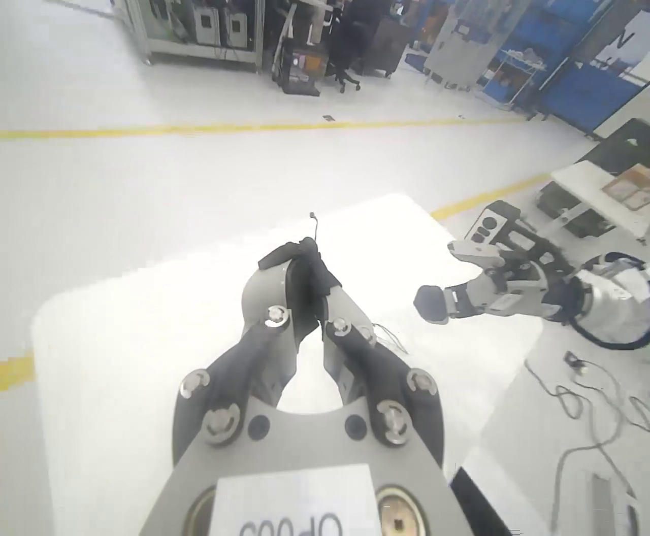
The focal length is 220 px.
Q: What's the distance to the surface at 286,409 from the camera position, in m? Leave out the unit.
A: 0.373
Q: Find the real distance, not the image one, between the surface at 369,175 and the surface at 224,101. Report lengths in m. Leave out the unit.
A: 1.536
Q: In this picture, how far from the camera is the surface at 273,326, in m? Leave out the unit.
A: 0.088
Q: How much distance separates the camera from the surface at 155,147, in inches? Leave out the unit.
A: 62.5
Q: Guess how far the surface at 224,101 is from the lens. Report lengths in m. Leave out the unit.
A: 2.142
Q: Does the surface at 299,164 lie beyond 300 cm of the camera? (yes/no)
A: No
